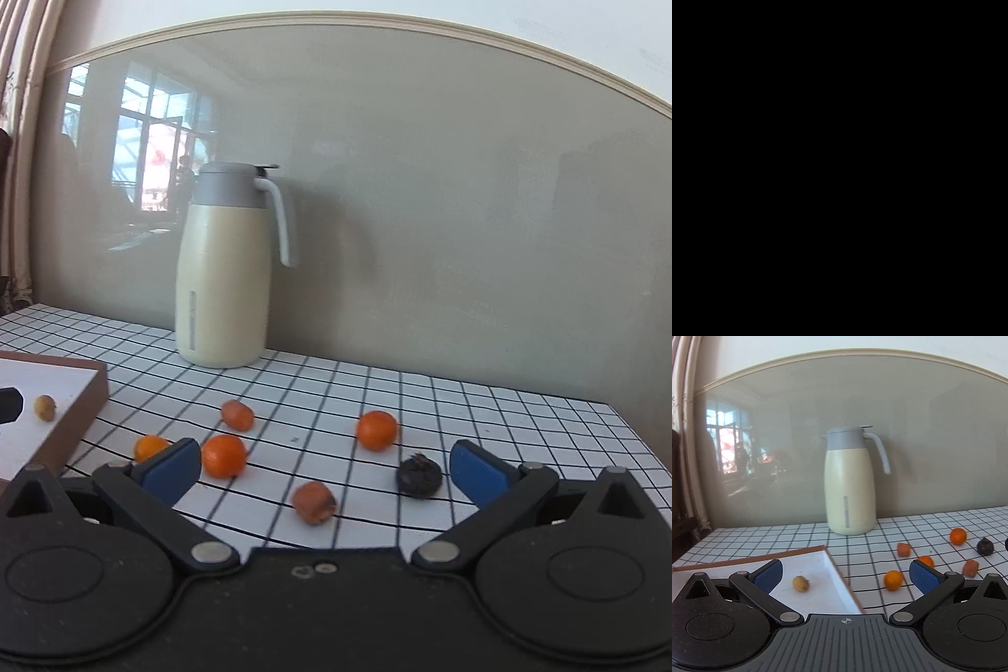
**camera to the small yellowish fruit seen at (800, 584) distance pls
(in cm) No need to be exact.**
Around 29 cm

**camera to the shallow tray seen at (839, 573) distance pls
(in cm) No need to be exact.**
Around 27 cm

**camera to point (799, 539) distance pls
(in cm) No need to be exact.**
Around 50 cm

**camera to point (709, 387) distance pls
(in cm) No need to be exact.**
Around 53 cm

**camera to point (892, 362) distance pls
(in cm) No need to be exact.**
Around 51 cm

